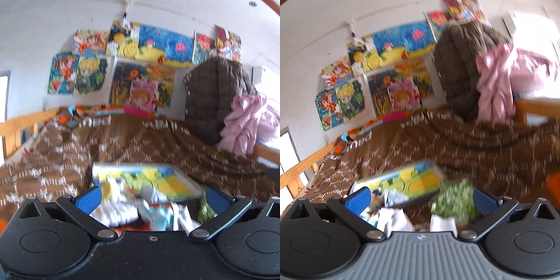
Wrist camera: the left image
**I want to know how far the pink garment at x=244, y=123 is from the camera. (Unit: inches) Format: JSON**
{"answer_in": 27.5}

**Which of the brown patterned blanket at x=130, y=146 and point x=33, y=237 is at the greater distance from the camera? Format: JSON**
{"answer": "brown patterned blanket at x=130, y=146"}

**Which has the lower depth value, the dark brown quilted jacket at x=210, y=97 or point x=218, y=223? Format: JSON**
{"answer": "point x=218, y=223"}

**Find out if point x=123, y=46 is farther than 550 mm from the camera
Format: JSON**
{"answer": true}

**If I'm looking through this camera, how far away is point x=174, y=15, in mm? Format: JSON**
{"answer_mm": 1194}

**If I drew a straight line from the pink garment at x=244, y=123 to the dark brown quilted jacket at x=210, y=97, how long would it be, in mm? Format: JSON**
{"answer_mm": 349}

